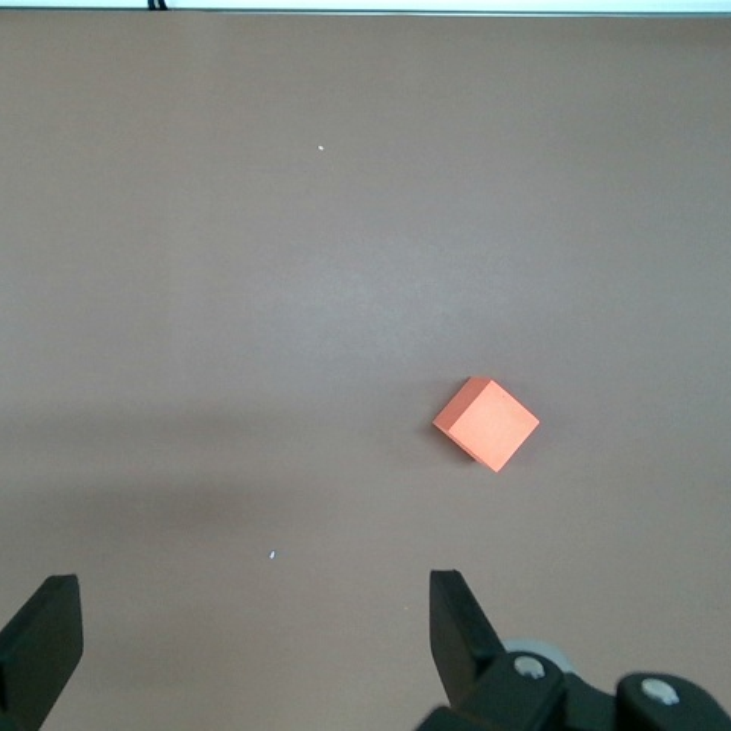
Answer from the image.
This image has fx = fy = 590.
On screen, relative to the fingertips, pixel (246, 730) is lower.
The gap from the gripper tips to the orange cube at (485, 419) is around 16.0 inches.
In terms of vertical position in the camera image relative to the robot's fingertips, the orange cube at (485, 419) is further up.
